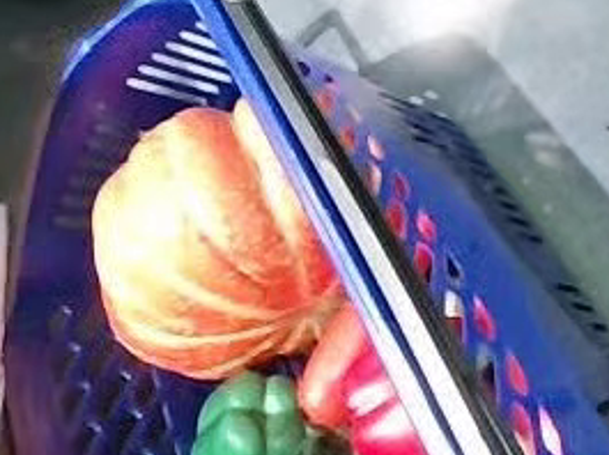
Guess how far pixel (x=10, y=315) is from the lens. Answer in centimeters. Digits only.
52.5
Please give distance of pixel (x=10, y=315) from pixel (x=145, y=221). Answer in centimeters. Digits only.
14.4
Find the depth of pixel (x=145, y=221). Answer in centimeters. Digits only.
44.3
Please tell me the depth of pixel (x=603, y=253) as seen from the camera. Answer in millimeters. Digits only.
608
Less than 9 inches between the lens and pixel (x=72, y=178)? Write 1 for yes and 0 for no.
0
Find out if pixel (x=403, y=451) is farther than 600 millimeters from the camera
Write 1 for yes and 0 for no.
0
